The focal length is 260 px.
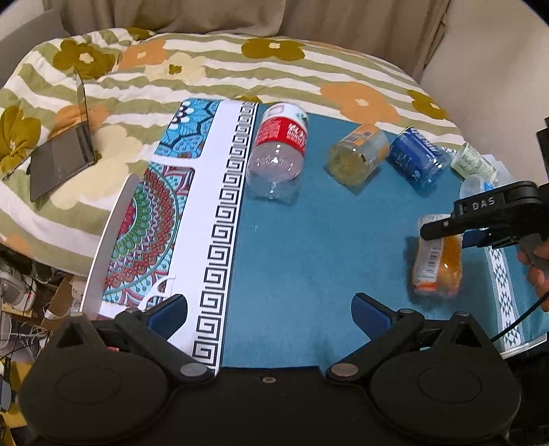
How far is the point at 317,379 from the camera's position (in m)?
0.058

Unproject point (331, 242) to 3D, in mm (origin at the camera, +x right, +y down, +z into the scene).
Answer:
(67, 5, 279)

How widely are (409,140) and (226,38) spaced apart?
990mm

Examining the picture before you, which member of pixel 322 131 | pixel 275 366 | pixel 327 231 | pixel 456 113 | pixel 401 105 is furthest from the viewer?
pixel 456 113

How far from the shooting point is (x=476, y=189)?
302mm

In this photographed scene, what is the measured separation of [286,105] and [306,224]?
15.6 cm

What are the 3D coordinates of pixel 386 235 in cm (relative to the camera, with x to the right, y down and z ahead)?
(14.3, -0.3, 29.3)

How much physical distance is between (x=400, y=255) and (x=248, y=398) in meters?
0.283

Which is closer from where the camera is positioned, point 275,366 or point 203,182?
point 275,366

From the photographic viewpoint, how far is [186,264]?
0.246m

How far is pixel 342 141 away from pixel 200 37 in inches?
40.91

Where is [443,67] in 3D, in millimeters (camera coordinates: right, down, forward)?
(918, -906, 893)

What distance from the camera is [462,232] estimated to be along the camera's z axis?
18.0 cm

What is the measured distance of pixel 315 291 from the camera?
0.251 m

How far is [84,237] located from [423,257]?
0.648 meters

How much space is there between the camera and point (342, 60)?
87.4 cm

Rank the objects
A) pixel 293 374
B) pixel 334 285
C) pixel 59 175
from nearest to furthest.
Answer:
pixel 293 374
pixel 334 285
pixel 59 175

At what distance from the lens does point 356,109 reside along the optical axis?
72.6cm

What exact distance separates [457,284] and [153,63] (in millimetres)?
1137

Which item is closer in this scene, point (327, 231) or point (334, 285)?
point (334, 285)

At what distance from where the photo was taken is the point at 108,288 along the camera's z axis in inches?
8.35

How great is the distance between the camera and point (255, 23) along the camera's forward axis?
93.4cm

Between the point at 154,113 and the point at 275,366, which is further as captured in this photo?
the point at 154,113
